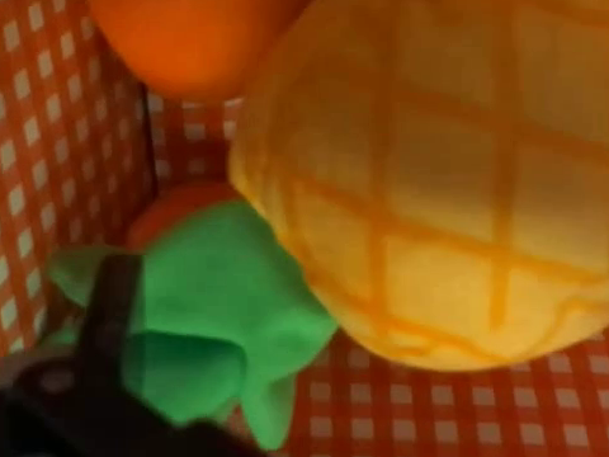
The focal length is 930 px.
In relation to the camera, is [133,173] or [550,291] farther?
[133,173]

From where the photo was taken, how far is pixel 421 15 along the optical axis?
15.5 cm

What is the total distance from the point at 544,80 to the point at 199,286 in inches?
2.95

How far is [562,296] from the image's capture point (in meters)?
0.16

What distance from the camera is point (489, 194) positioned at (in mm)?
151

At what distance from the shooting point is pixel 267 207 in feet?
0.57

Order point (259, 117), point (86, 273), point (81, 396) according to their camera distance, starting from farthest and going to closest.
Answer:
point (86, 273), point (259, 117), point (81, 396)

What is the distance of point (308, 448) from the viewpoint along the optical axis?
0.24m

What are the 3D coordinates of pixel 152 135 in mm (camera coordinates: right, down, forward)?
(-41, -25, 246)

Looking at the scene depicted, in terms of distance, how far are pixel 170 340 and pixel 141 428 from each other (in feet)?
0.29

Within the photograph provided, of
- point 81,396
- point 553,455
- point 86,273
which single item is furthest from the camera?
point 553,455

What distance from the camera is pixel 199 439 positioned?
3.83 inches

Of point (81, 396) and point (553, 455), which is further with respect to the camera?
point (553, 455)

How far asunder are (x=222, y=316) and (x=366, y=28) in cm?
6.2

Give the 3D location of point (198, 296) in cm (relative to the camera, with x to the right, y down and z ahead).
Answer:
(-2.1, 1.3, 18.2)

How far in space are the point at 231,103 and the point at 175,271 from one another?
0.07 metres

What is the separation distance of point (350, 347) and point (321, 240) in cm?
10.3

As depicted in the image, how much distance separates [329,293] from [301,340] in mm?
21

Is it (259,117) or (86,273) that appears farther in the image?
(86,273)

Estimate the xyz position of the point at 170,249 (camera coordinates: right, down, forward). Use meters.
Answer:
(-0.027, 0.004, 0.186)

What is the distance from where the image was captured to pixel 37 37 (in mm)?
184

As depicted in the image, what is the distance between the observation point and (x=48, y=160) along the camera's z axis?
0.637ft

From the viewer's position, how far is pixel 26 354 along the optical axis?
0.614 ft
